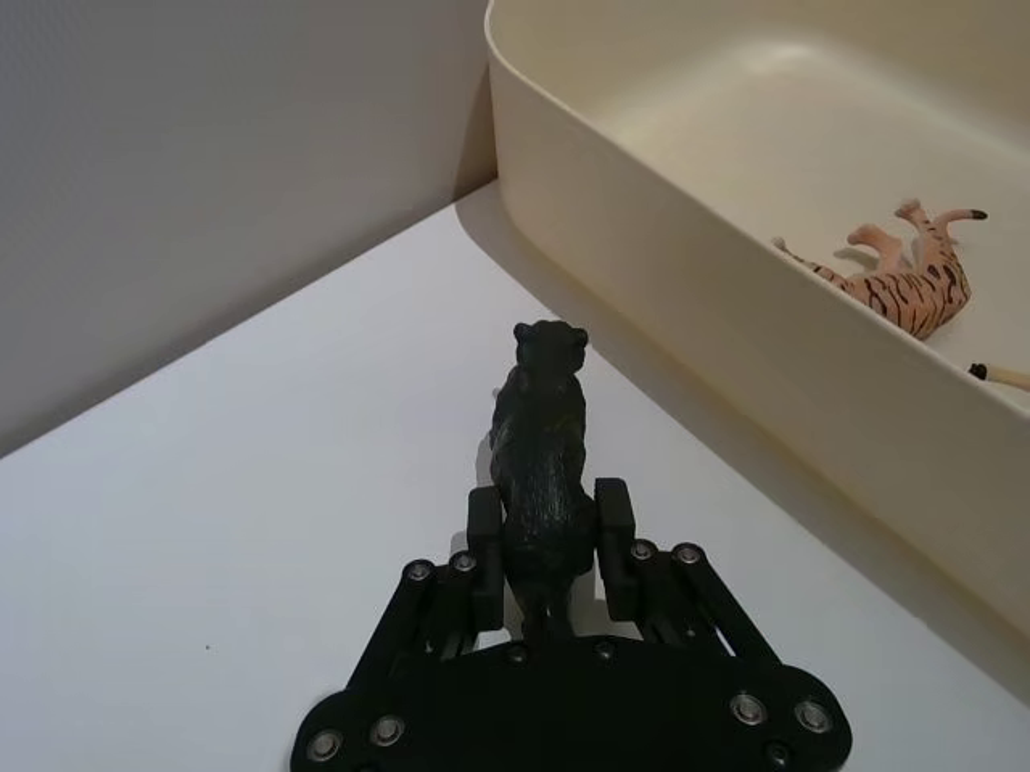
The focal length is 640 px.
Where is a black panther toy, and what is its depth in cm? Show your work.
Position in the image: (543, 443)
Opposite edges: (493, 482), (582, 479)
Size in pixels = √((582 − 493)² + (482 − 479)²) = 89 px
Actual size ≈ 2.3 cm
Distance = focal length × actual size ÷ size in pixels = 640 × 2.3 ÷ 89 = 16.5 cm
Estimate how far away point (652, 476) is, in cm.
20.8
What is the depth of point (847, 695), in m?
0.173
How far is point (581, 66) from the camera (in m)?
0.270
